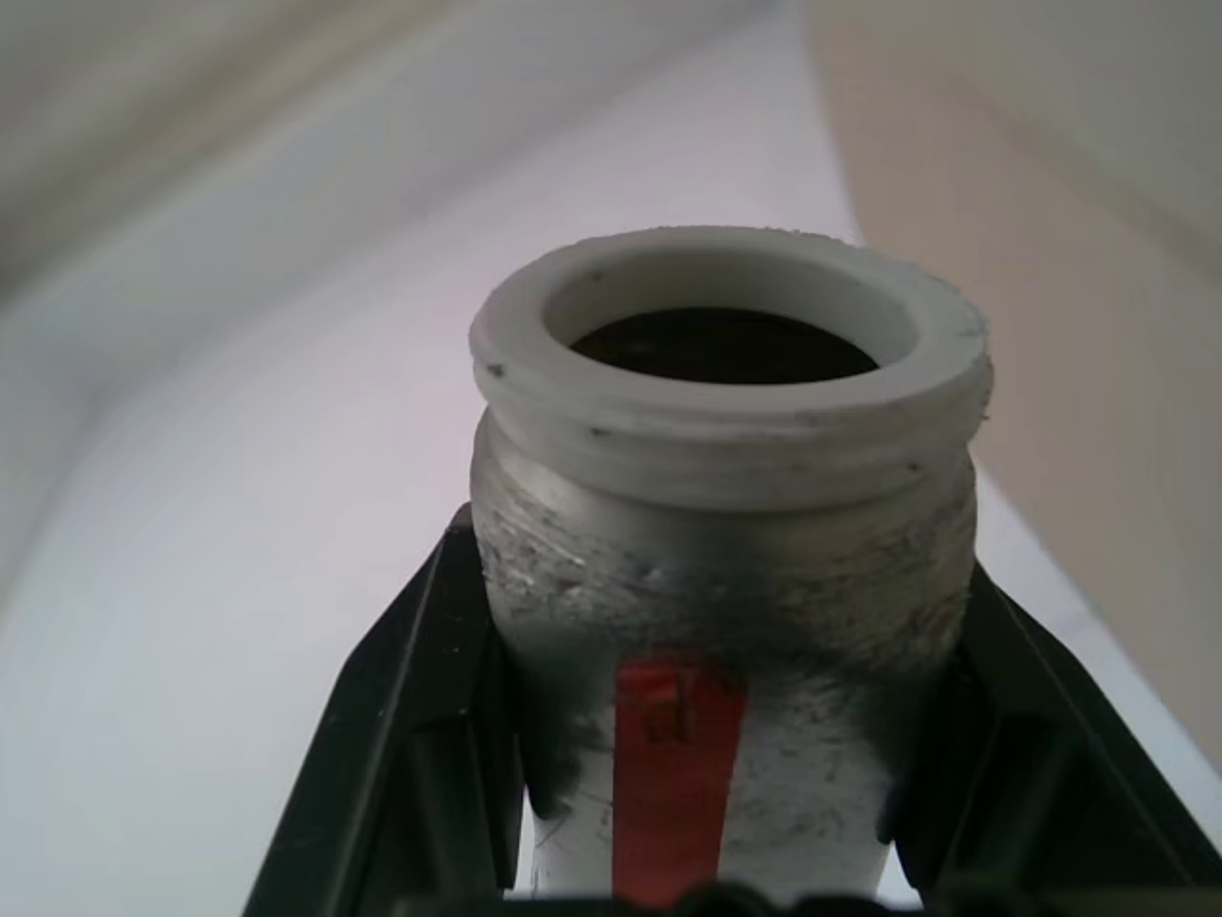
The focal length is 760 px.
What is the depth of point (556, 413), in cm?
5.5
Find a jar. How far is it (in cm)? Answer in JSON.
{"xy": [726, 574], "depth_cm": 5.6}
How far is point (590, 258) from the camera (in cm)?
6.8
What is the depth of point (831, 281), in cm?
6.7
